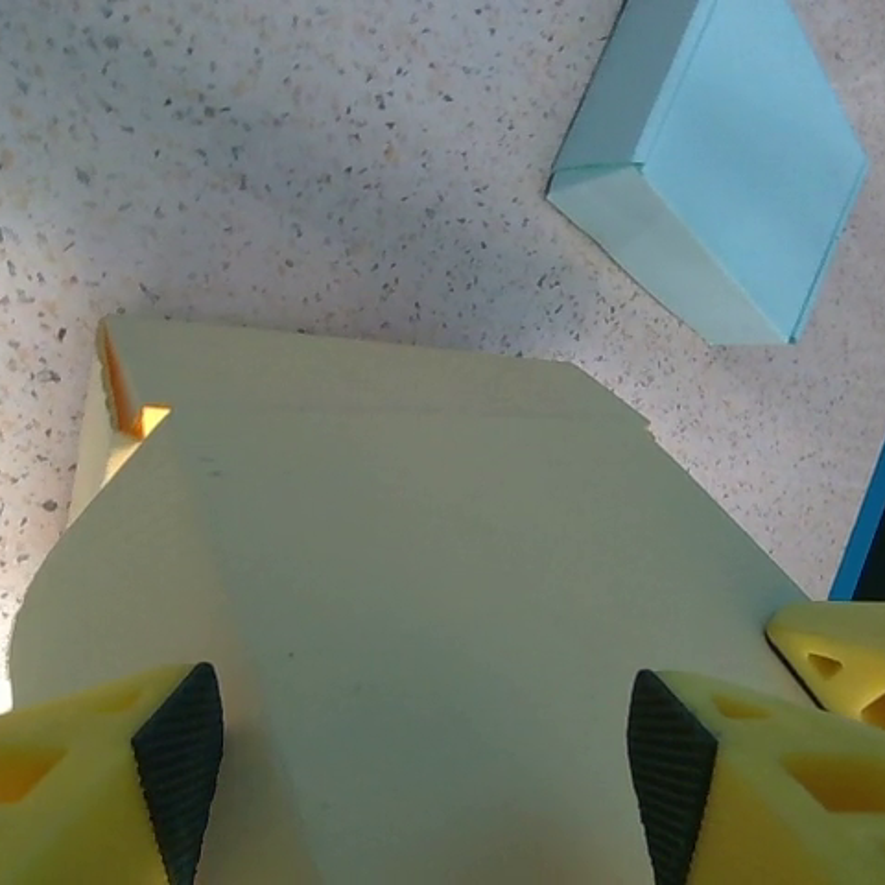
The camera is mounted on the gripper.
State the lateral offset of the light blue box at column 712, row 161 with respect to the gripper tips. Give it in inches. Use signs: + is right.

+4.3

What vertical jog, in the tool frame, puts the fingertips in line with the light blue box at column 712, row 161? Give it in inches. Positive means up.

+1.7

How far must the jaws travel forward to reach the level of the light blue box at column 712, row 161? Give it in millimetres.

229

